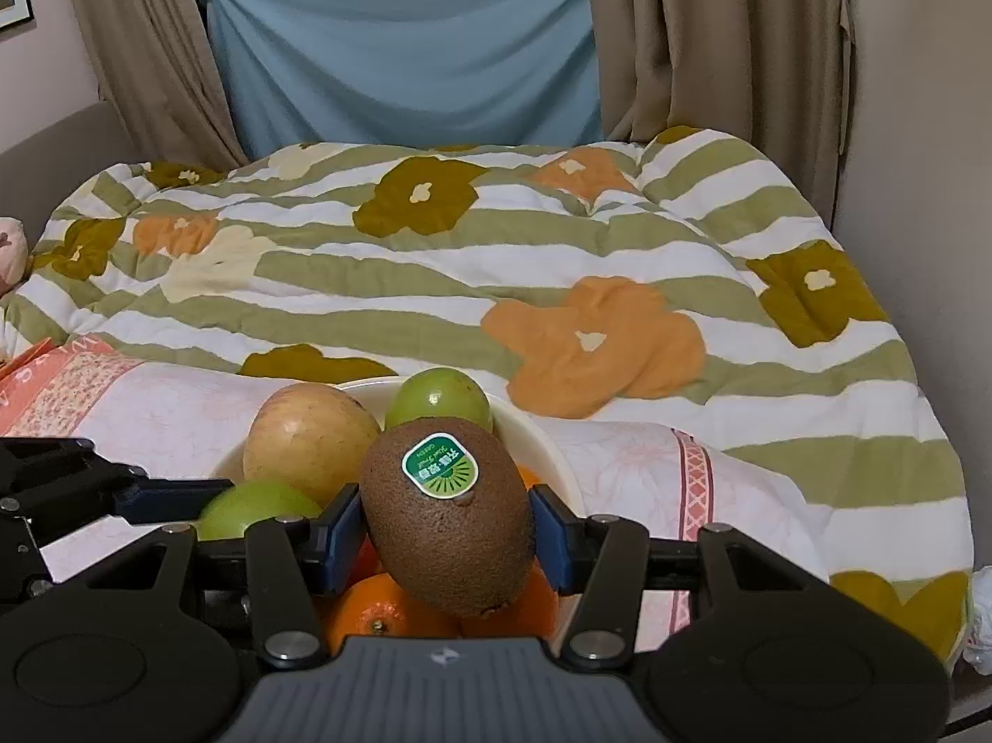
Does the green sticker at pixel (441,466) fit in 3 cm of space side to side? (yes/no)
yes
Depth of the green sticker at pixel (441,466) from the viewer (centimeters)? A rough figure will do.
It's roughly 13 cm from the lens.
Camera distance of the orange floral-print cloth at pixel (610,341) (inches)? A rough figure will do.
The depth is 24 in.
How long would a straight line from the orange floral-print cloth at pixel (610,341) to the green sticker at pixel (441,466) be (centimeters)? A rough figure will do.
~52 cm
